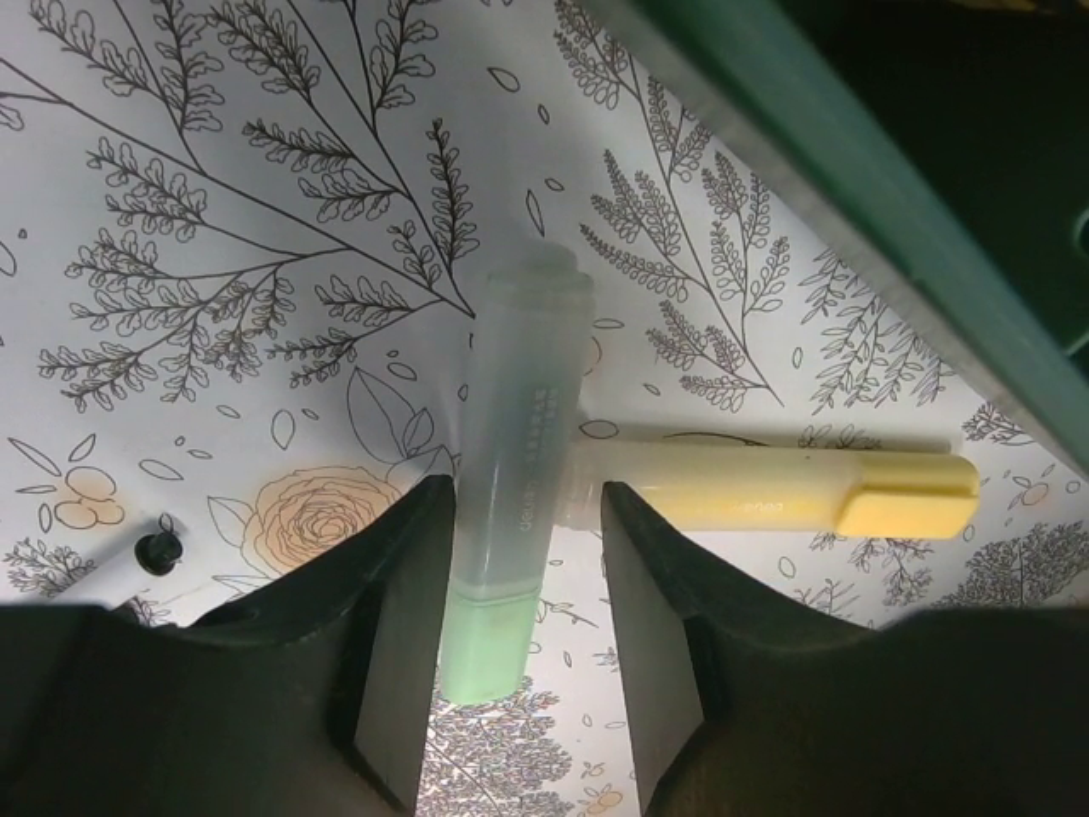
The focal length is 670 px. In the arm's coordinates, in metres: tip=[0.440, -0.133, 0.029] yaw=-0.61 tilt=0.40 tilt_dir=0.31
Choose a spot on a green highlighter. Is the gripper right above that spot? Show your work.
Green highlighter: pixel (519, 494)
Going straight down, the gripper lands at: (525, 495)
Error right in the image ≈ -0.001 m
Error up in the image ≈ 0.000 m
Image right, in the arm's axes = (cos(yaw), sin(yaw)) = (cos(-0.61), sin(-0.61)) = (0.820, -0.573)
Image up, in the arm's axes = (-sin(yaw), cos(yaw)) = (0.573, 0.820)
Move = error right × image right + error up × image up = -0.001 × (0.820, -0.573) + 0.000 × (0.573, 0.820) = (-0.001, 0.001) m
Goal = tip + move = (0.440, -0.133) + (-0.001, 0.001) = (0.439, -0.132) m
Distance to move = √((-0.001)² + 0.001²) = 0.001 m
Lined up (within 0.02 m)? 0.001 < 0.02, so yes
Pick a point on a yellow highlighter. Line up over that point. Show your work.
Yellow highlighter: pixel (800, 491)
Going straight down, the gripper lands at: (525, 495)
Error right in the image ≈ 0.070 m
Error up in the image ≈ -0.010 m
Image right, in the arm's axes = (cos(yaw), sin(yaw)) = (cos(-0.61), sin(-0.61)) = (0.820, -0.573)
Image up, in the arm's axes = (-sin(yaw), cos(yaw)) = (0.573, 0.820)
Move = error right × image right + error up × image up = 0.070 × (0.820, -0.573) + (-0.010) × (0.573, 0.820) = (0.052, -0.048) m
Goal = tip + move = (0.440, -0.133) + (0.052, -0.048) = (0.492, -0.181) m
Distance to move = √(0.052² + (-0.048)²) = 0.071 m
Lined up already (within 0.02 m)? 0.071 ≥ 0.02, so no
